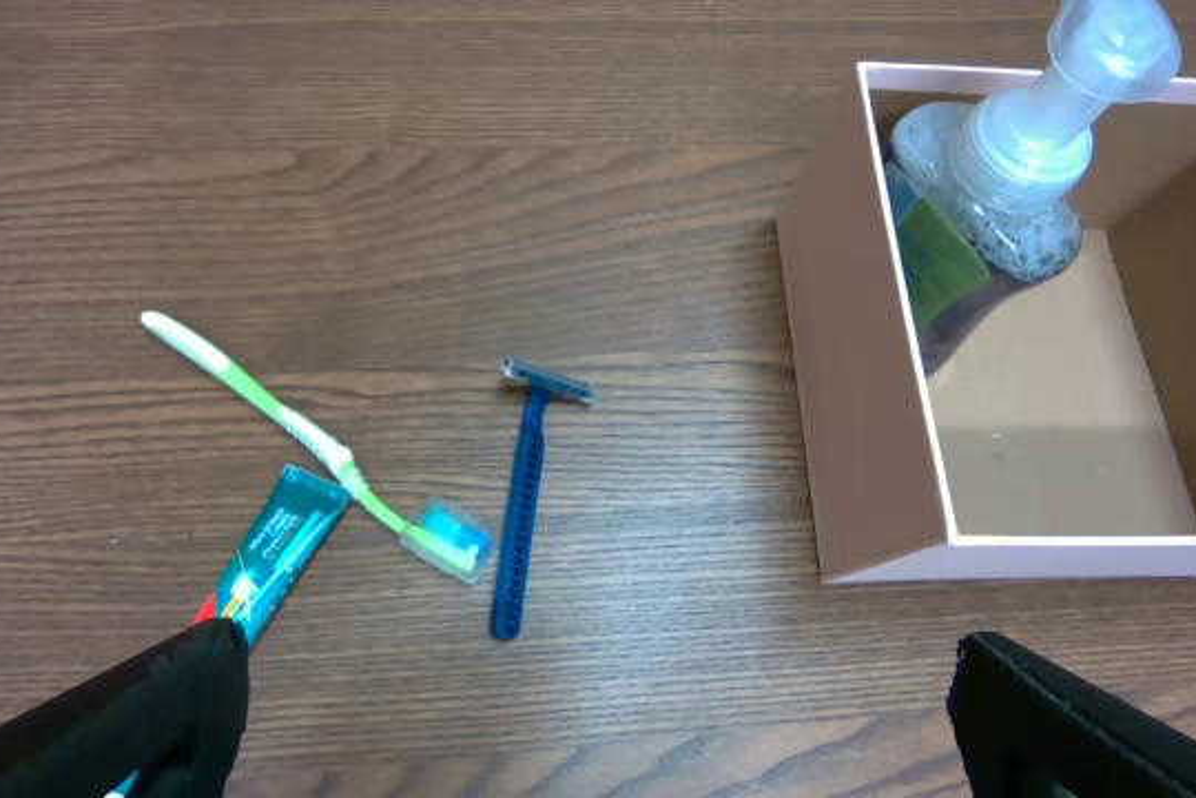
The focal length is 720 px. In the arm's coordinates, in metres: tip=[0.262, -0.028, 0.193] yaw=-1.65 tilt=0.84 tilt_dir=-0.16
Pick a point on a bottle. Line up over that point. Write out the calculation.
Bottle: at (988, 158)
Going straight down, the gripper lands at: (552, 675)
Gap right in the picture ≈ 0.142 m
Gap up in the picture ≈ 0.168 m
Picture right, in the arm's axes = (cos(yaw), sin(yaw)) = (cos(-1.65), sin(-1.65)) = (-0.079, -0.997)
Picture up, in the arm's axes = (-sin(yaw), cos(yaw)) = (0.997, -0.079)
Move = gap right · picture right + gap up · picture up = 0.142 · (-0.079, -0.997) + 0.168 · (0.997, -0.079) = (0.156, -0.155) m
Goal = tip + move = (0.262, -0.028) + (0.156, -0.155) = (0.418, -0.183) m
Distance to move = √(0.156² + (-0.155)²) = 0.220 m
Lined up before moving (within 0.02 m)? 0.220 ≥ 0.02, so no
